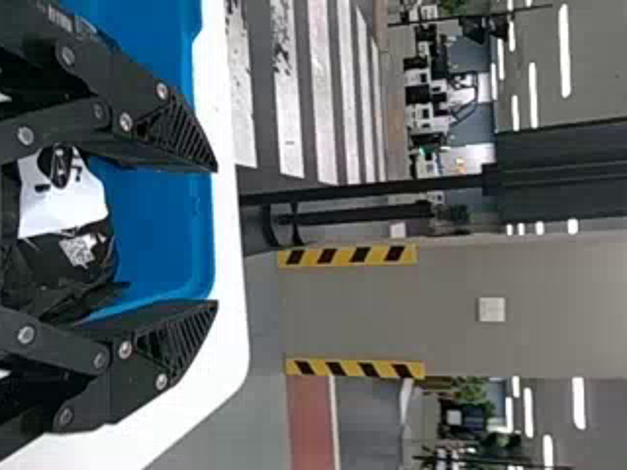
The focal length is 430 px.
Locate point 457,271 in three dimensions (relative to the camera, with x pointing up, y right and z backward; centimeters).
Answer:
(-18.8, 74.9, -214.5)

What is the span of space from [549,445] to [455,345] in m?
6.168

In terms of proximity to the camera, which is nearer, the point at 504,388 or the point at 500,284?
the point at 500,284

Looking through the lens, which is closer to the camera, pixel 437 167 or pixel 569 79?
pixel 569 79

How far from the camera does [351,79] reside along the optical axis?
4427mm

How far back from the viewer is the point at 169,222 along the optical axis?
1.022 ft

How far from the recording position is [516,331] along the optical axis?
2.065 m

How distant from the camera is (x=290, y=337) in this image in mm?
2477

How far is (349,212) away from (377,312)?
56.9 centimetres

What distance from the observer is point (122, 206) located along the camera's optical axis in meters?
0.313

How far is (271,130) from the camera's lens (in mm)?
2500

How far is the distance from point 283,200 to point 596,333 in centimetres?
164.1

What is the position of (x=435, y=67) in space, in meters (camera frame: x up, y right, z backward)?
(3.795, 2.779, -9.355)

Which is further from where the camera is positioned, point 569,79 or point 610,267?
point 569,79

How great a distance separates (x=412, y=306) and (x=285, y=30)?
1.803 m

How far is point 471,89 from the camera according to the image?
10838 millimetres

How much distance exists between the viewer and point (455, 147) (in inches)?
477.85

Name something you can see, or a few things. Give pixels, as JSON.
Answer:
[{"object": "small pale patterned square", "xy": [79, 251]}]
